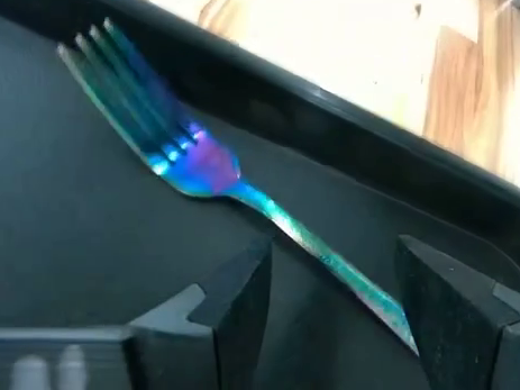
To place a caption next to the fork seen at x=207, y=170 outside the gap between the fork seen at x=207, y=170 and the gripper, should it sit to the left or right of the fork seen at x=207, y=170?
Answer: Left.
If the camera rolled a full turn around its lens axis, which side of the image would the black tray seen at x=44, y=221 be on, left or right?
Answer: Left.
